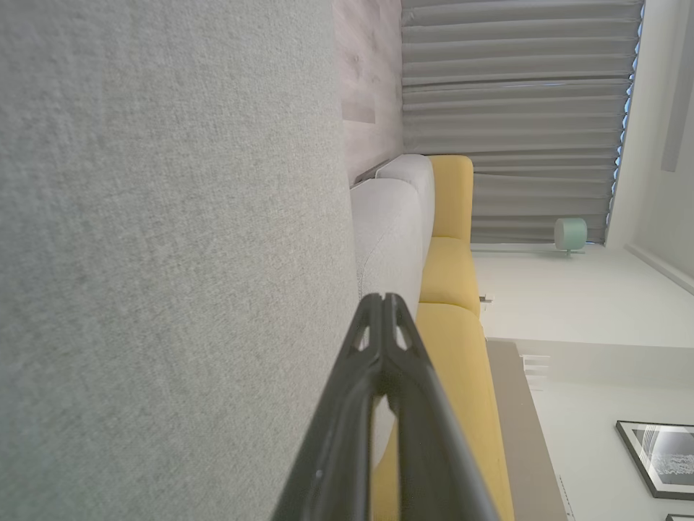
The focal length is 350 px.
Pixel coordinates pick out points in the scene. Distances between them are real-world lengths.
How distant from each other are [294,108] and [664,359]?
7.880 feet

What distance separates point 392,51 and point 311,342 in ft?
10.21

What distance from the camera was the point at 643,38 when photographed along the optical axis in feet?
8.87

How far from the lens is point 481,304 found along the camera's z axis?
7.759 feet

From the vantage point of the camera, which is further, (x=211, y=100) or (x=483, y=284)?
(x=483, y=284)

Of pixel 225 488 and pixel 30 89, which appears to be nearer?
pixel 30 89

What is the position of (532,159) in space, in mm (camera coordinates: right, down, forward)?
(1819, -996, 3333)

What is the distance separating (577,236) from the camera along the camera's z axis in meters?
2.94

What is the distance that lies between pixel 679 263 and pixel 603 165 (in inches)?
45.17

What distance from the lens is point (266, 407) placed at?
0.22 m

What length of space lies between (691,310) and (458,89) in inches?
103.85

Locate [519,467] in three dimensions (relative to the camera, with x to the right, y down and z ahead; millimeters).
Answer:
(620, 746, 1173)

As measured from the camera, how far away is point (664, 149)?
2845 mm

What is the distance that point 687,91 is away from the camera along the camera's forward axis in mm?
2550

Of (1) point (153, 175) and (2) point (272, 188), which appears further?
(2) point (272, 188)

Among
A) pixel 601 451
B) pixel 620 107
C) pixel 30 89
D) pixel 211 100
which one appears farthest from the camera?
pixel 620 107

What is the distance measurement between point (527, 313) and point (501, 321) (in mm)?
217

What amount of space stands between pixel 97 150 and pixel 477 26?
387.9 cm

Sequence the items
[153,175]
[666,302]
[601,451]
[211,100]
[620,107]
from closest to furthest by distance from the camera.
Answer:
[153,175]
[211,100]
[601,451]
[666,302]
[620,107]

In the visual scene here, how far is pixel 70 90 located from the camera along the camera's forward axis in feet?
0.38

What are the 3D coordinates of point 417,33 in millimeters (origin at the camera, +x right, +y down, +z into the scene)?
(661, -2125, 3297)

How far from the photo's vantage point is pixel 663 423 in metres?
1.53

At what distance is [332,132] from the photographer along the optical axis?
1.155 feet
